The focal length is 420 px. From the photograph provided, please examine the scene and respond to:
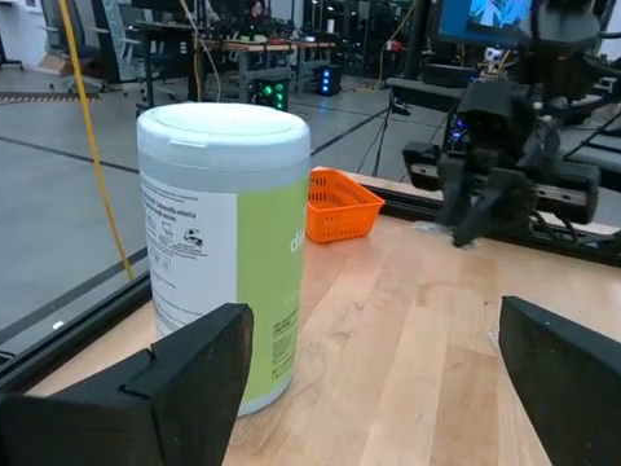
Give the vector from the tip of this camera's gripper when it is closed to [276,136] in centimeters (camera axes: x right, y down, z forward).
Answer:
(-3.6, -7.5, 13.3)

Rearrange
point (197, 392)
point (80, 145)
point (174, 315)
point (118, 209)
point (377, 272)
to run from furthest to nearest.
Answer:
point (80, 145) > point (118, 209) > point (377, 272) > point (174, 315) > point (197, 392)

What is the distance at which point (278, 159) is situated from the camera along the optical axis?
24.2 cm

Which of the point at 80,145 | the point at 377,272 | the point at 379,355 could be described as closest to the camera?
the point at 379,355

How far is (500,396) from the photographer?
0.352m

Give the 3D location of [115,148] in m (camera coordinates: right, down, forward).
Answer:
(-1.606, -0.701, 3.565)

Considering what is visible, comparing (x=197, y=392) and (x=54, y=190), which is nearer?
(x=197, y=392)

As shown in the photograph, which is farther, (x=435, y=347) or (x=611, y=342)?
(x=435, y=347)

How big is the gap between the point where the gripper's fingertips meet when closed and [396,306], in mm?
369

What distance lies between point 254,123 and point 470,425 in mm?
281

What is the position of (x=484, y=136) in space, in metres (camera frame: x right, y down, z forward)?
(0.160, -0.088, 0.375)

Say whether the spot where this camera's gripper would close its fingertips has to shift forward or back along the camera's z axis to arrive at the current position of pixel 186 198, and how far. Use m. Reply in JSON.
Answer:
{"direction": "forward", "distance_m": 0.130}

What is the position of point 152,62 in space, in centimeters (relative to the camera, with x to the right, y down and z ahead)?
(-149.6, -161.2, 406.3)

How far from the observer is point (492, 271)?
0.546 m

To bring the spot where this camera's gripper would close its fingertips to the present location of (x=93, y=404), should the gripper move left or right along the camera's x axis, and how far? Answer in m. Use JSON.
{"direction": "left", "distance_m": 0.042}

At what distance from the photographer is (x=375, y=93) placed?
5.535m

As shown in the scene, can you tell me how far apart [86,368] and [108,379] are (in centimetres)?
34.1

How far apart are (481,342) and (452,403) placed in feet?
0.318

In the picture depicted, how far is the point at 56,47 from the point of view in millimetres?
5509

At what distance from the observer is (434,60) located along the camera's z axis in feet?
3.978

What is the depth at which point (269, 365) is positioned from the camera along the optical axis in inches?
12.30

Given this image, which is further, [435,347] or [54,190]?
[54,190]

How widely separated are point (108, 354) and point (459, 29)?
1.160m

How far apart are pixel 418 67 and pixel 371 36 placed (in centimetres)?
437.5

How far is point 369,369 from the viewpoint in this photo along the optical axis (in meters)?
0.375

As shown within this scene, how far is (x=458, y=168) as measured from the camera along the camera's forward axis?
37.9cm

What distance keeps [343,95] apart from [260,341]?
5497 mm
